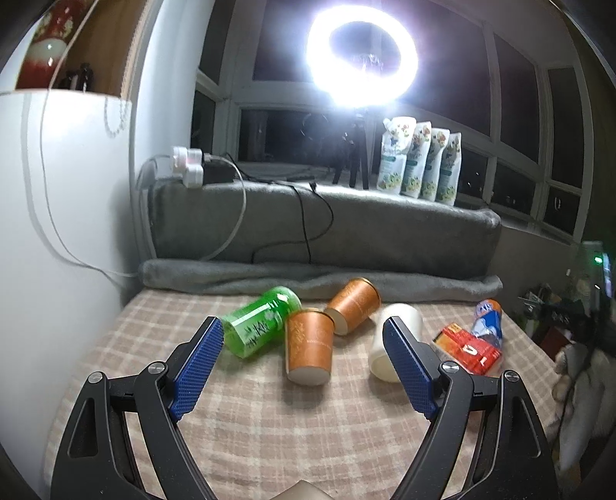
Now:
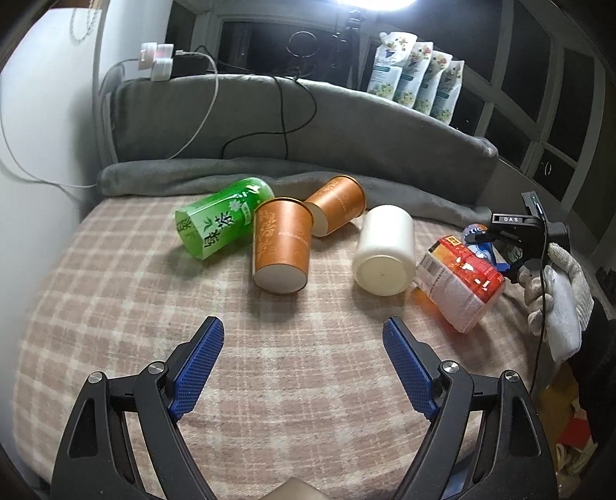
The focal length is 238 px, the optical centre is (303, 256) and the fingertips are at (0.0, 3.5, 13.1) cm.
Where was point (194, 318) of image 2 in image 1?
[239, 405]
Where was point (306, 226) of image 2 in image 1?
[328, 332]
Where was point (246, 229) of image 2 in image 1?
[279, 333]
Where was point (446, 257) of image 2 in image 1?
[448, 344]
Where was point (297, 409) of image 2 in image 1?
[322, 472]
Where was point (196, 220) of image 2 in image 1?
[238, 328]
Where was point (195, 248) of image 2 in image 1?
[235, 348]
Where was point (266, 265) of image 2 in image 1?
[297, 367]
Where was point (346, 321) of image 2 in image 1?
[363, 405]
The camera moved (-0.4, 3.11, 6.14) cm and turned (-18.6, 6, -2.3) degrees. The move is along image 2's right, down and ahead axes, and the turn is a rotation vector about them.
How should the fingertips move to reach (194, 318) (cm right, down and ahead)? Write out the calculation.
Same point in image 1: (239, 405)
Lens distortion: too large to triangulate
Depth by eye ≈ 19.9 cm
Right of the camera ≈ -10.1 cm
Down from the camera ≈ 5.8 cm
Offset = (right, down, depth) - fingertips = (-10.1, 5.8, 19.9) - (0.0, 3.5, 13.1) = (-10.1, 2.3, 6.8) cm
Between the fingers? no
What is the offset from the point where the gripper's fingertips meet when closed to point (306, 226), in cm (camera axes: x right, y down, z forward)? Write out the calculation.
Same point in image 1: (328, 332)
Lens distortion: too large to triangulate
Depth by eye ≈ 24.8 cm
Right of the camera = (x - centre x) · depth / focal length = (306 - 303) · 24.8 / 238 = 0.3 cm
Down from the camera = (y - centre y) · depth / focal length = (226 - 256) · 24.8 / 238 = -3.1 cm
Offset = (right, down, depth) - fingertips = (0.3, -3.1, 24.8) - (0.0, 3.5, 13.1) = (0.3, -6.6, 11.7) cm
Between the fingers? no
